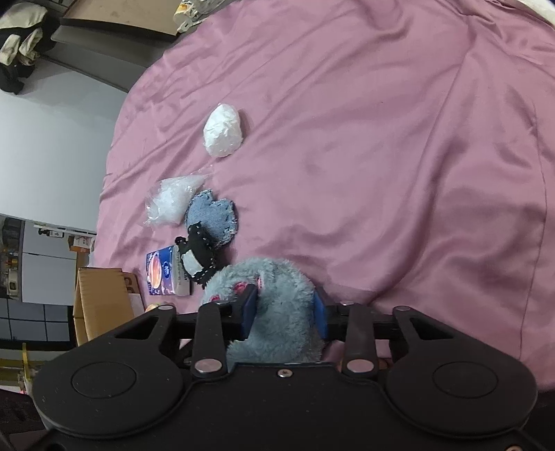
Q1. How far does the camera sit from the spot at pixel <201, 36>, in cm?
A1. Around 34.8 centimetres

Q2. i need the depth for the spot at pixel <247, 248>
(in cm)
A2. Around 21.1 centimetres

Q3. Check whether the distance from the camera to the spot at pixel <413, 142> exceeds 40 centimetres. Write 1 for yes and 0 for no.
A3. 0

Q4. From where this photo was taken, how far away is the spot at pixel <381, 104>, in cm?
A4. Around 16.8 centimetres

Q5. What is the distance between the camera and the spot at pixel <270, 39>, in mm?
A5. Around 242 millimetres

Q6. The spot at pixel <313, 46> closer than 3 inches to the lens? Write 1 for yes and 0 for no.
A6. 0

